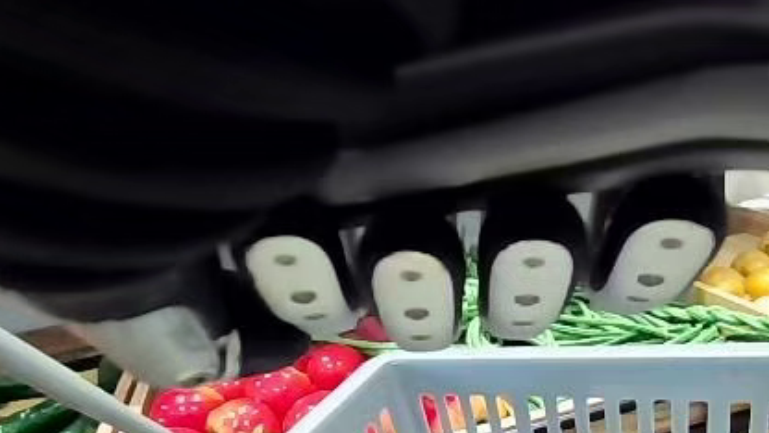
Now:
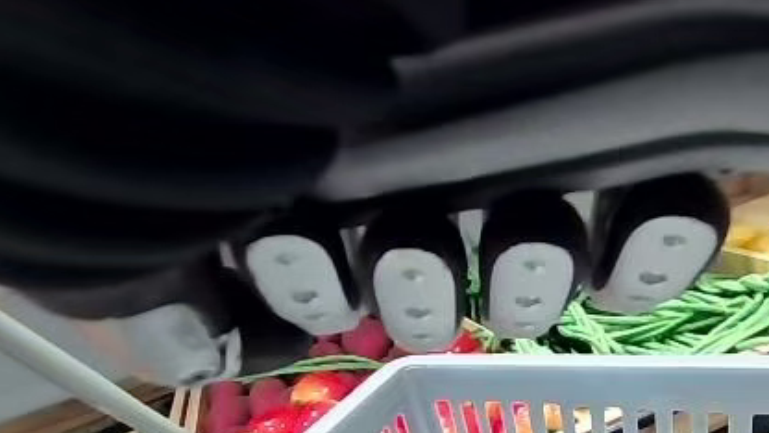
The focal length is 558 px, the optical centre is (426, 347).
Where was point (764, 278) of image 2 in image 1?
[707, 310]
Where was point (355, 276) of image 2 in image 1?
on the gripper
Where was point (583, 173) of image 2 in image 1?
on the gripper
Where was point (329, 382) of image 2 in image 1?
hidden
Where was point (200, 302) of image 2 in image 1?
on the gripper
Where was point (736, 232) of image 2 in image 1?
hidden
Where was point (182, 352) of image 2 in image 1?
on the gripper
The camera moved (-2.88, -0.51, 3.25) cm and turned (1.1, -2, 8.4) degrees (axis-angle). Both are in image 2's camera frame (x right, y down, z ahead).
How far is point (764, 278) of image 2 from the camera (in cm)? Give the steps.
In image 1: (707, 310)
Lens distortion: small
Without the rotation = (707, 310) rotated by (-1.1, 2, -8.4) degrees = (723, 277)
Parallax in x = 723 - 764 = -41 px
Pixels from centre = 723 - 426 = 297 px
Depth = (focal length × move right - pixels from centre × move ahead) / parallax = (558 × (-2.88) - 297 × 3.25) / (-41) = (-1607.04 - 965.25) / (-41) = -2572.29 / (-41) = 62.7 cm
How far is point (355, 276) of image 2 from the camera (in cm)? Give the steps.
In image 1: it moves with the camera, so can't triangulate
Depth by eye ≈ 8.6 cm
